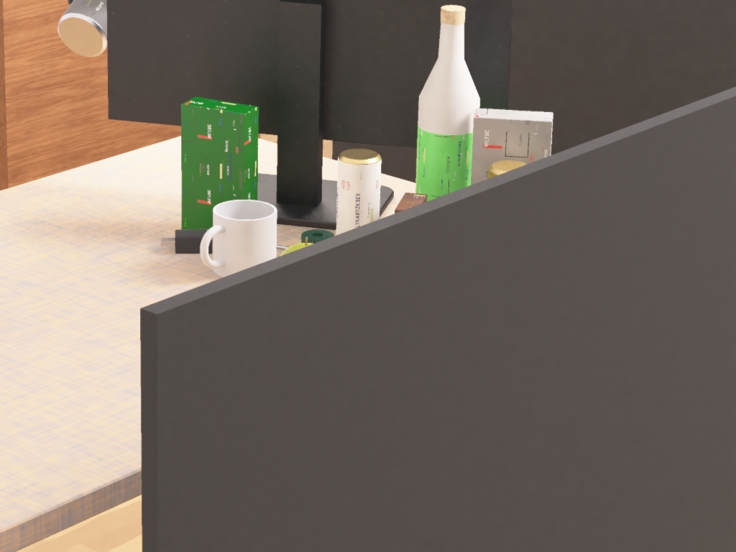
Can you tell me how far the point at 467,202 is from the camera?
2279 mm

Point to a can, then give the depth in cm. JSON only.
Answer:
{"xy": [358, 188], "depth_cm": 286.6}

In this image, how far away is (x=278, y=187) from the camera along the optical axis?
3.072 metres

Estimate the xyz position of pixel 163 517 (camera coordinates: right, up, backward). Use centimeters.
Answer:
(-17.7, -20.9, -204.1)

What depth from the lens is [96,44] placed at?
3.231 metres

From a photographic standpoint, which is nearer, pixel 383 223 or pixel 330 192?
pixel 383 223

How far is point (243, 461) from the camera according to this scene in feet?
6.915

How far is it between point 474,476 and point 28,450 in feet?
1.490

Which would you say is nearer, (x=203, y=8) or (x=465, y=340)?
(x=465, y=340)

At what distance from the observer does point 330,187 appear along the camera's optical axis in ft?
10.314

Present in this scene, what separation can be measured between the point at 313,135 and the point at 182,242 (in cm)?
24.6

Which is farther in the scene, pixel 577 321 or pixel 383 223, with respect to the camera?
pixel 577 321

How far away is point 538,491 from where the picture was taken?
8.251ft

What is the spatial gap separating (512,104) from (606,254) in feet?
3.100

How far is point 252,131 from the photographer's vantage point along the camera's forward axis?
2.924 metres

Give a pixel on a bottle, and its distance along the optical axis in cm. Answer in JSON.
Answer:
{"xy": [446, 114], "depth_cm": 289.9}

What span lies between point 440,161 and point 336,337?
786mm

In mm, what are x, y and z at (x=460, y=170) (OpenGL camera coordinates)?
(115, 131, -2928)

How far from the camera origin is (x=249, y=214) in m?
2.888
